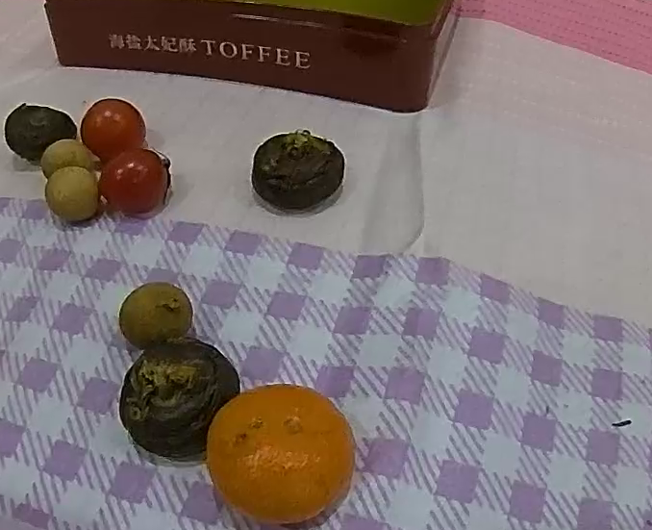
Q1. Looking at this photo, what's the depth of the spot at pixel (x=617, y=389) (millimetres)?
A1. roughly 196 millimetres

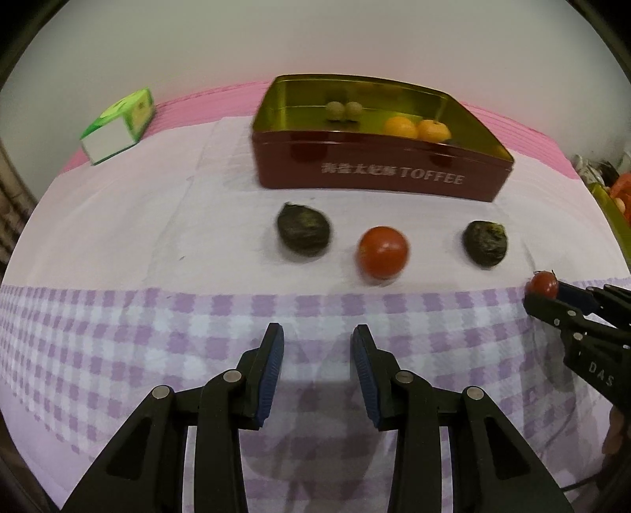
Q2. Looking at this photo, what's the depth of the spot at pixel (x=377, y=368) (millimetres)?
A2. roughly 83 millimetres

